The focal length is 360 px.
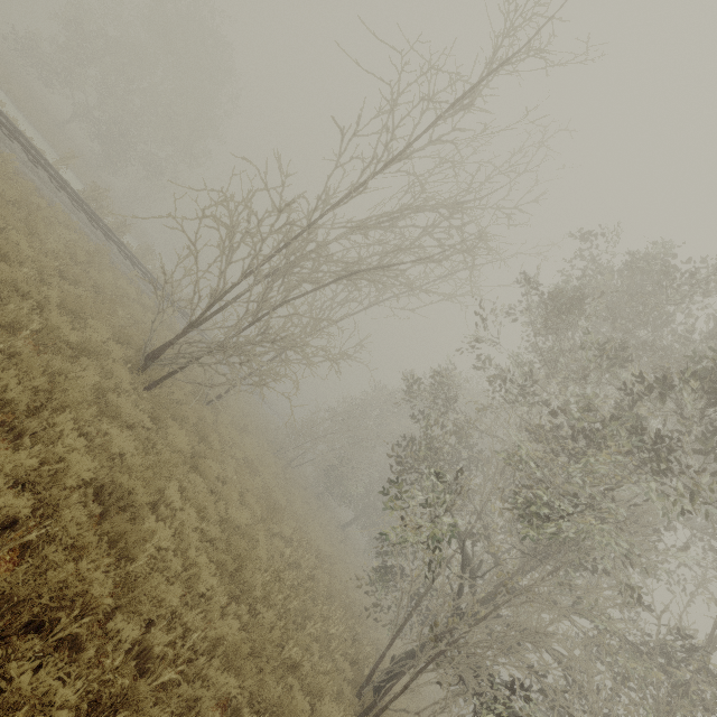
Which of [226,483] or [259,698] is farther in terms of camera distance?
[226,483]

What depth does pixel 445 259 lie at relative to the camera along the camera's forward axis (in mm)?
11180

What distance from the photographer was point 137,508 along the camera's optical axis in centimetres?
568

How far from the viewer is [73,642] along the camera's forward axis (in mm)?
3762

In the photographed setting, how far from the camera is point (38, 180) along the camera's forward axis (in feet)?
42.2

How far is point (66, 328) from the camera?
6996 mm

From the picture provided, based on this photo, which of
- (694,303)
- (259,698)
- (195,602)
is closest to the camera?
(259,698)

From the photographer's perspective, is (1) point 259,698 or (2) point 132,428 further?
(2) point 132,428

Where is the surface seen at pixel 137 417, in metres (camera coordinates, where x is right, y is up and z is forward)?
(-5.07, -1.35, 8.22)

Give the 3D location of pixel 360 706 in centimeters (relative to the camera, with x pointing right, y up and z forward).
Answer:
(4, -860, 886)

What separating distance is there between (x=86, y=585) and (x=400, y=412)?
24.4 meters

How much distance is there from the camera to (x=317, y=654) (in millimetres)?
8367

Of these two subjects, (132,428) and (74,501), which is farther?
(132,428)

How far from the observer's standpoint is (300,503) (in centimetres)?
1917

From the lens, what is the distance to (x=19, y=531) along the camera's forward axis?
3768 millimetres

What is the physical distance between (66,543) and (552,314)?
11.9 metres

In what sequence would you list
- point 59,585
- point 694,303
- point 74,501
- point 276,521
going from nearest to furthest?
1. point 59,585
2. point 74,501
3. point 694,303
4. point 276,521

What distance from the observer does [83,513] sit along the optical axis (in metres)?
4.59

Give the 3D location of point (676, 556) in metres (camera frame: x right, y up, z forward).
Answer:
(7.16, -4.46, 8.09)

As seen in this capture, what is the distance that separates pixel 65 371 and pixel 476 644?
959 centimetres

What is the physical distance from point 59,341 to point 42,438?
3.41 metres
